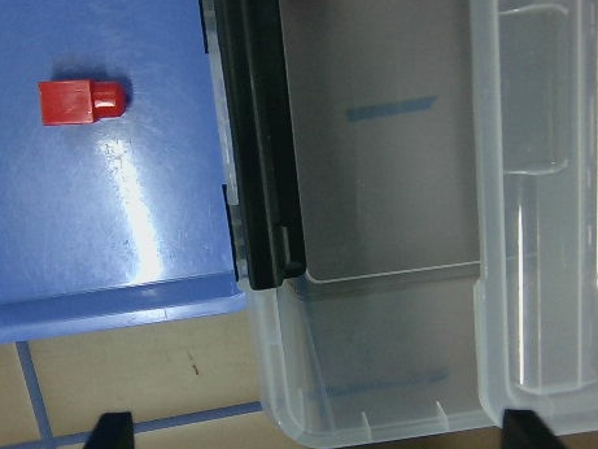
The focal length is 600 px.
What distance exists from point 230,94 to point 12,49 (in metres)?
0.24

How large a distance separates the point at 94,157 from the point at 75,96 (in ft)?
0.19

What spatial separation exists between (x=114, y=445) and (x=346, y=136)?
0.38 meters

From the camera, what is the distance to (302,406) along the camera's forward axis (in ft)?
1.16

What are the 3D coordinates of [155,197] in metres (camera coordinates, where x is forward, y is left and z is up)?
(0.476, 0.115, 0.021)

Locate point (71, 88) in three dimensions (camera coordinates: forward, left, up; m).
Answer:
(0.421, 0.163, 0.097)

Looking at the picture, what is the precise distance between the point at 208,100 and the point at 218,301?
0.522 ft

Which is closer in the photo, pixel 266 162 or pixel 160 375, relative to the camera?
pixel 266 162

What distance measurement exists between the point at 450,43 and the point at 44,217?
1.143 ft

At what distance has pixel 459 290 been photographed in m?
0.52

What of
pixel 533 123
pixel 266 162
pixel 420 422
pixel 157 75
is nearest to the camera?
pixel 266 162

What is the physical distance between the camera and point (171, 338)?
0.51 metres

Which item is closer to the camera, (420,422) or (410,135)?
(420,422)

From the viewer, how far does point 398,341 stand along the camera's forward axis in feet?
1.73

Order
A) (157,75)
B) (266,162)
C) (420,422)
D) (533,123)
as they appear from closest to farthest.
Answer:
(266,162), (420,422), (157,75), (533,123)

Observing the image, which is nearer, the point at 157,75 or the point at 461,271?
the point at 157,75

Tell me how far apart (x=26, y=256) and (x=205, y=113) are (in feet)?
0.61

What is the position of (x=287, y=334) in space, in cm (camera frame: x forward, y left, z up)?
(34.1, 0.7, -6.2)

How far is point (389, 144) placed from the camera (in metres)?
0.48

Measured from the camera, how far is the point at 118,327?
1.560 feet

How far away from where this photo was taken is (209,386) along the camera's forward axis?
0.52 m

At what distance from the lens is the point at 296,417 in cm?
34.6

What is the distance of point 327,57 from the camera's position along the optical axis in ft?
1.51
